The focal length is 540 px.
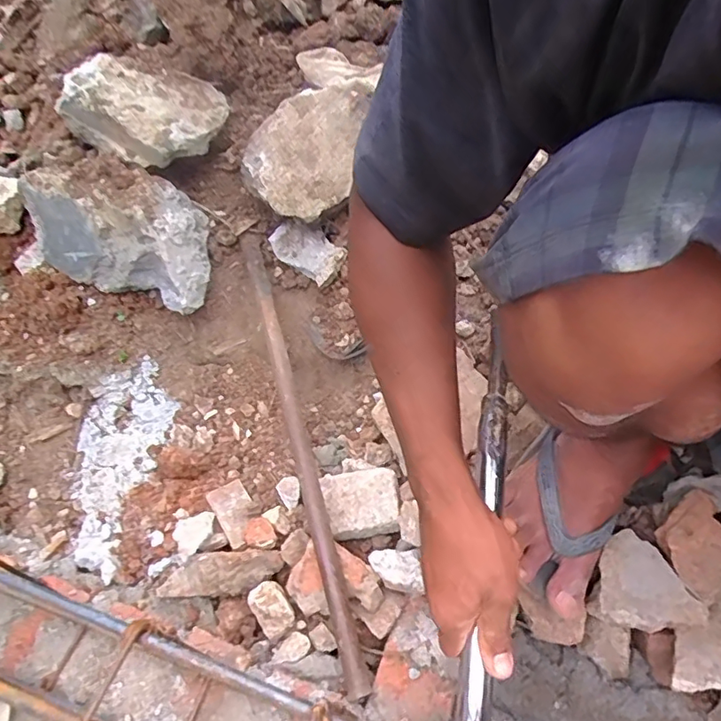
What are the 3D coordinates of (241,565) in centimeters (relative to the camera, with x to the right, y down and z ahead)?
(-13.0, 22.4, 59.1)

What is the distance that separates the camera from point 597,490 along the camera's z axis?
0.511 meters

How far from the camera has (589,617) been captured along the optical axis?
20.62 inches

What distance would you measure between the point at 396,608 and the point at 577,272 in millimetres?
472

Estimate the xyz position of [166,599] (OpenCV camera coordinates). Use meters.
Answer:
(-0.221, 0.271, 0.615)

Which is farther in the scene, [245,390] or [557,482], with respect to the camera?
[245,390]

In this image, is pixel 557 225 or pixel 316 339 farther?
pixel 316 339

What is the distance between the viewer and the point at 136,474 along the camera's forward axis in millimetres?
688

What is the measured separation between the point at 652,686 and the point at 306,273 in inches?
22.51

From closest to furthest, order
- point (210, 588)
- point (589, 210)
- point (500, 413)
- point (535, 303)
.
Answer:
point (589, 210) < point (535, 303) < point (500, 413) < point (210, 588)

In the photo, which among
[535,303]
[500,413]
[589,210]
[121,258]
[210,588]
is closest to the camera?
[589,210]

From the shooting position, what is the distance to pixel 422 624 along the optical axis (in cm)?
55.8

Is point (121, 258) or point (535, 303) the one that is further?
point (121, 258)

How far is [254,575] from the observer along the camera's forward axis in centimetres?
59.7

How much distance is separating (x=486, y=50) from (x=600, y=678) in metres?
0.537

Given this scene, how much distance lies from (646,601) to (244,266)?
59.6 centimetres

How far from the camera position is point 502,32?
234 mm

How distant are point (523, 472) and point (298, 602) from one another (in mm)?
280

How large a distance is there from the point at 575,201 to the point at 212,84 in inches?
24.60

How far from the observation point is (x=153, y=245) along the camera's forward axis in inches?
25.40

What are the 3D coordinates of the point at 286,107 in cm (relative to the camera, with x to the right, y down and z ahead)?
(-9.0, -30.9, 66.2)

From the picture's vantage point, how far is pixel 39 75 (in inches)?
30.14

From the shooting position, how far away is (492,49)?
24.5cm
